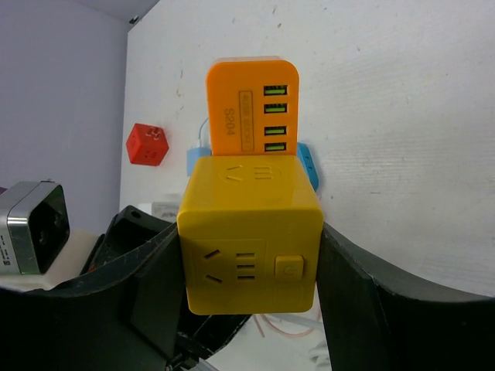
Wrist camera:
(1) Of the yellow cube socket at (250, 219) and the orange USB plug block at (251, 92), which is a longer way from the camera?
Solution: the orange USB plug block
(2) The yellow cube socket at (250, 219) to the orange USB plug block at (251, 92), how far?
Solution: 2.7 inches
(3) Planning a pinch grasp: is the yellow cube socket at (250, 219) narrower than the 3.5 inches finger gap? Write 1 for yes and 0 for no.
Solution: 1
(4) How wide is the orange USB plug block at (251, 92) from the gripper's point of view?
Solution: 1.8 inches
